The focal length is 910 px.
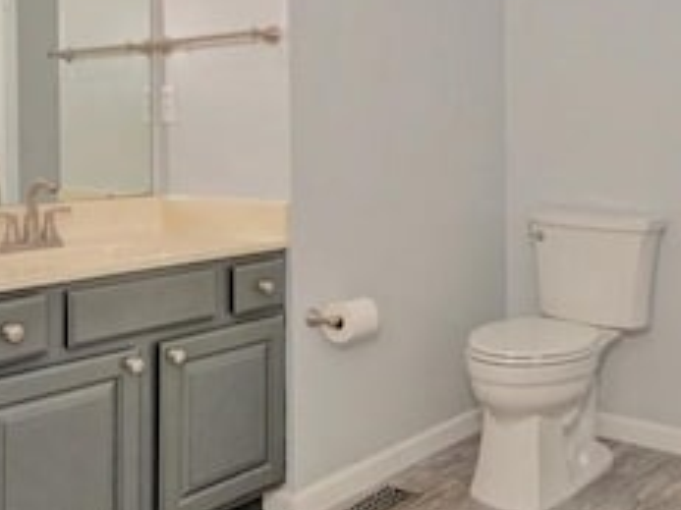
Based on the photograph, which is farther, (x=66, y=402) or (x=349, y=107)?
(x=349, y=107)

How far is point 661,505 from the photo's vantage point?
106 inches

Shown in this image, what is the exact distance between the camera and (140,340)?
2275 mm

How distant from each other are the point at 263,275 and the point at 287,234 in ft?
0.44

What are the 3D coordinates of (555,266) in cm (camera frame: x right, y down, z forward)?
(74, 3, 310)

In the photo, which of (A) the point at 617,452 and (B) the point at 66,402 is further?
(A) the point at 617,452

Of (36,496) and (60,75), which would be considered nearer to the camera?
(36,496)

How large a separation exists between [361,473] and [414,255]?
2.24 ft

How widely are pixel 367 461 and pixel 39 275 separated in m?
1.27

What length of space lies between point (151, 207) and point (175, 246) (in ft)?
1.19

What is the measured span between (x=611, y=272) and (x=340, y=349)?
93 cm

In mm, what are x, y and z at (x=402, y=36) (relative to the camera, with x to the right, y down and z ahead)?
(202, -707, 2865)

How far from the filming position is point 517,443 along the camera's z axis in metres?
2.71

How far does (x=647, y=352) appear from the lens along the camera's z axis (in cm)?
312

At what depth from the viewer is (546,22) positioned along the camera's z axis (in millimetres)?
3186

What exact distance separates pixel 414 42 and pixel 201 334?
1.18 m

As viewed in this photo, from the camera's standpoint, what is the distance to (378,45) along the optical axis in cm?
279

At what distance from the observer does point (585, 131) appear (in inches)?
124

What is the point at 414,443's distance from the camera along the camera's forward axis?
10.1 feet

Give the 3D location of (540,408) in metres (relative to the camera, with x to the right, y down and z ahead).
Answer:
(0.58, 0.42, 2.66)

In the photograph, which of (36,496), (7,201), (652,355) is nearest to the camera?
(36,496)

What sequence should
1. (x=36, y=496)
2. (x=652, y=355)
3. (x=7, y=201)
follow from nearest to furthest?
1. (x=36, y=496)
2. (x=7, y=201)
3. (x=652, y=355)

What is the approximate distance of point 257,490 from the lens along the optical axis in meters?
2.60
